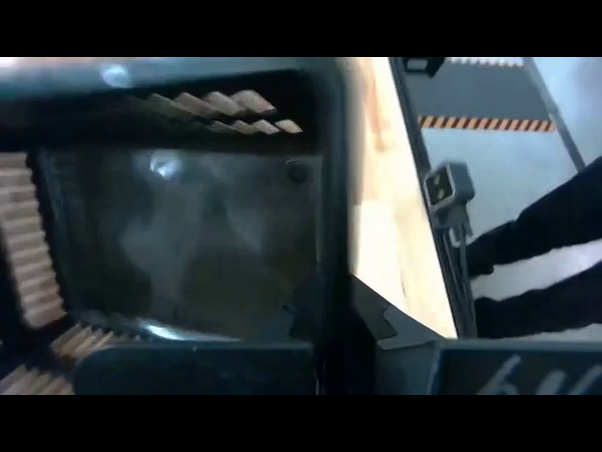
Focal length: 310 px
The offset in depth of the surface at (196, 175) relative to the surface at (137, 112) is 3.7 cm.
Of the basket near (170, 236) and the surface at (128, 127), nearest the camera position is the surface at (128, 127).
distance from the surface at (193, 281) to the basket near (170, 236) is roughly 2.5 cm
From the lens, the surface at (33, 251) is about 15.6 cm away.
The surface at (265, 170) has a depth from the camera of 13.4 cm.
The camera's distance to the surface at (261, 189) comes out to 13.5 cm.
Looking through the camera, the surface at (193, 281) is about 15.0 cm away.
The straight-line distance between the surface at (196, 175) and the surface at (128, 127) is 3.4 cm.
